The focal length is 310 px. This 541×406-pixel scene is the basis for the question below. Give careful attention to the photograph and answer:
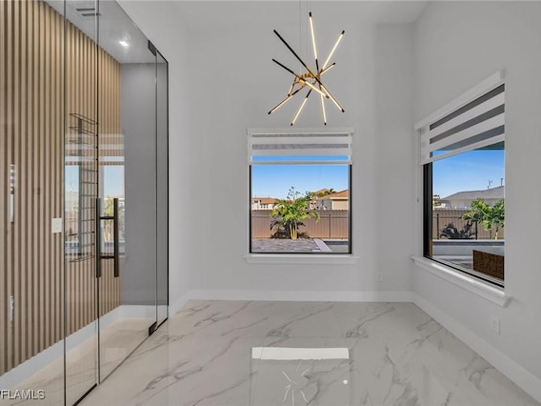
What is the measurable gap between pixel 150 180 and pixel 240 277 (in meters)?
1.65

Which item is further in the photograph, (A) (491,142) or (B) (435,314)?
(B) (435,314)

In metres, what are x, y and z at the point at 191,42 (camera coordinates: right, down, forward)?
(-0.96, -1.97, 3.82)

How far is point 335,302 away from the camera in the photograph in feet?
12.0

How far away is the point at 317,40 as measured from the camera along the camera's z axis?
372cm

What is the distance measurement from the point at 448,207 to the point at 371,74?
1.80 meters

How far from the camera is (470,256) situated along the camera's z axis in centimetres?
270

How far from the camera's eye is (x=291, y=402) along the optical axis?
1.86 meters

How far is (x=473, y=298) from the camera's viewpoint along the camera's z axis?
2.47 m

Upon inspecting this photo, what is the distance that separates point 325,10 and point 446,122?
184 centimetres

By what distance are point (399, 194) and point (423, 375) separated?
6.86ft

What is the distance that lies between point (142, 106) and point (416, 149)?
2955 mm

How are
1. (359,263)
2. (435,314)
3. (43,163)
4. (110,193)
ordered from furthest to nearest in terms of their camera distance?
(359,263) > (435,314) > (110,193) > (43,163)

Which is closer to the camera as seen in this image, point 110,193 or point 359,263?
point 110,193

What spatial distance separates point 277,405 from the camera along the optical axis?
1835 mm

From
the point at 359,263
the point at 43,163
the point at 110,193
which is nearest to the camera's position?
the point at 43,163

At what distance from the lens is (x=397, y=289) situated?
12.0 ft

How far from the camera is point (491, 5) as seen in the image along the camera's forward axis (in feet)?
7.49

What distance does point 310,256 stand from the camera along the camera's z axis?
12.3 ft

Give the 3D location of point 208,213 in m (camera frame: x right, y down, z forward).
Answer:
(-0.77, 0.12, 3.85)

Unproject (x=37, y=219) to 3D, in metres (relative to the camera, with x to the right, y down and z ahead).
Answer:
(-1.23, 0.09, 1.69)

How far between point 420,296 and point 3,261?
363 cm
